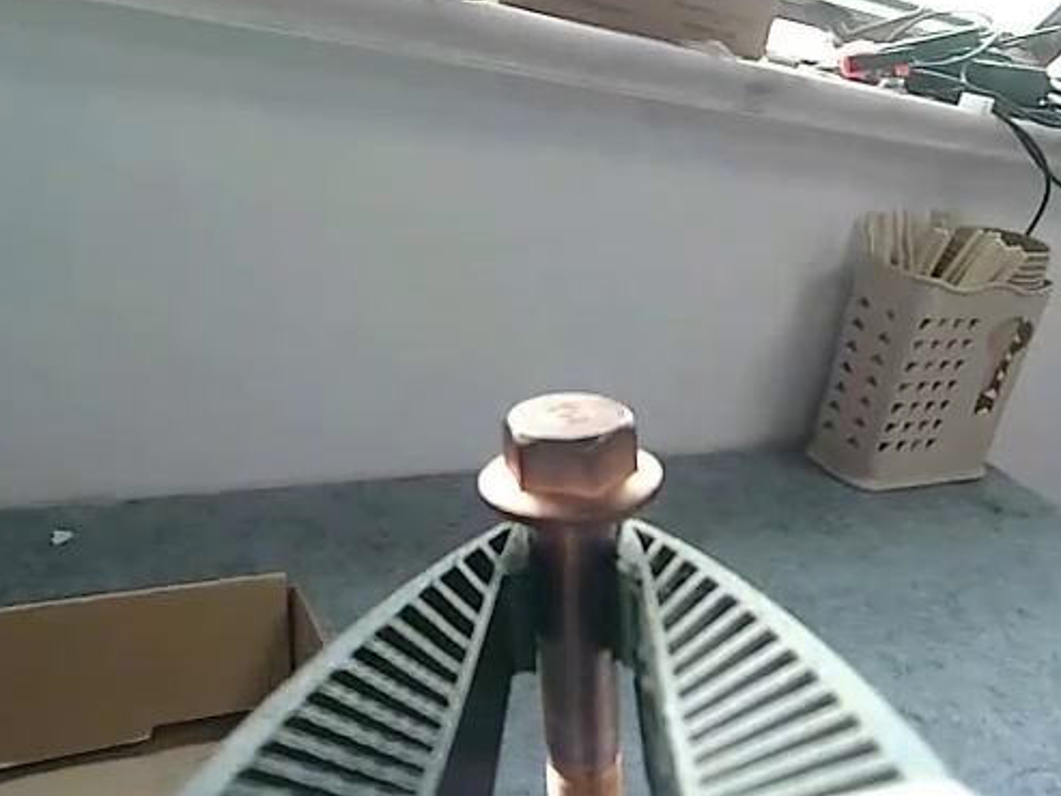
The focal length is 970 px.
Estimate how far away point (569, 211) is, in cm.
55.5
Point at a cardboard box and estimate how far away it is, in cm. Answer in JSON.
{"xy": [61, 713], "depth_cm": 33.1}
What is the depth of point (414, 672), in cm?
10.1
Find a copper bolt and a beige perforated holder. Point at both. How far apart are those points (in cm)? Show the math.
Copper bolt: at (571, 474), depth ≈ 11.3 cm
Beige perforated holder: at (930, 356), depth ≈ 67.7 cm
Offset across the image ≈ 23.8 cm
Depth offset = 67.7 - 11.3 = 56.4 cm
Total distance = √(offset across the image² + depth offset²) = √(23.8² + 56.4²) = 61.2 cm
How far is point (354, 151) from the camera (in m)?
0.477
